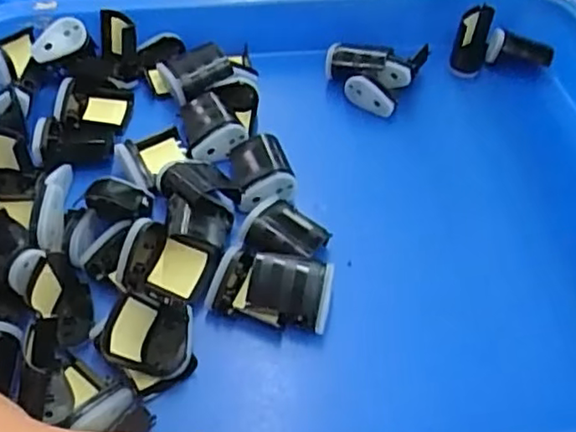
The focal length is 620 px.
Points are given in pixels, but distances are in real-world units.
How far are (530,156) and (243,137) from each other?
0.190 meters

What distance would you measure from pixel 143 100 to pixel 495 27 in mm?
251

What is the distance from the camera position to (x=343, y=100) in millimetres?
421

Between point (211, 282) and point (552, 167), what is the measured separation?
0.237m

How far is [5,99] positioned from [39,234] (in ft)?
0.352

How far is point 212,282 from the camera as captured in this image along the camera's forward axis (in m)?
0.314

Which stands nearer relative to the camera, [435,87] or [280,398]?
[280,398]

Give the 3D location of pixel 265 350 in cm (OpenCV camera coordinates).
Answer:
(-1.1, 6.7, 31.1)

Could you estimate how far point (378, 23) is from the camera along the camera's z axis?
446 mm

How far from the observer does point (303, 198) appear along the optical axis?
14.25 inches

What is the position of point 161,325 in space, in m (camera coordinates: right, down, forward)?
(-0.059, 0.051, 0.291)

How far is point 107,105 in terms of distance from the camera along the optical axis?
15.84 inches

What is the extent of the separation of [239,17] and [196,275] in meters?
0.206

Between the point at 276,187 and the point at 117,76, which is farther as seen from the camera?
the point at 117,76

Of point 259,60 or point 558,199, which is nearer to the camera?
point 558,199

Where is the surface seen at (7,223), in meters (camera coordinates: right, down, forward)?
(-0.146, 0.004, 0.323)

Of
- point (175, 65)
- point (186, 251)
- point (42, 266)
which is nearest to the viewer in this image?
point (42, 266)

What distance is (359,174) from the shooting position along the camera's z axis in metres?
0.392

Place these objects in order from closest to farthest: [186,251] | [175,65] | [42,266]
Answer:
1. [42,266]
2. [186,251]
3. [175,65]

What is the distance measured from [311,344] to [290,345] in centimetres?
1.1

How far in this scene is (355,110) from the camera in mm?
419

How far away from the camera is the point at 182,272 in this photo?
31.7cm

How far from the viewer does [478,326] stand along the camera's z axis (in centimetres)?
36.2
